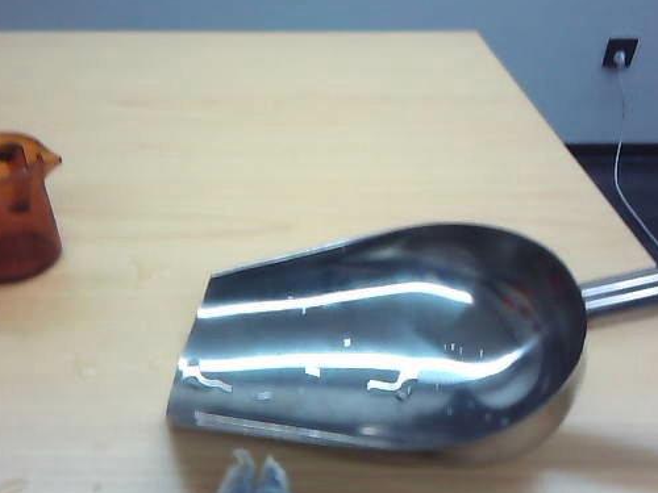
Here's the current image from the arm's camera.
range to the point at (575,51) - 1.804m.
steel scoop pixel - (399,333)
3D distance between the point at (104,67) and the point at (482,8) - 1.370m.
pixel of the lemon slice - Not in frame.
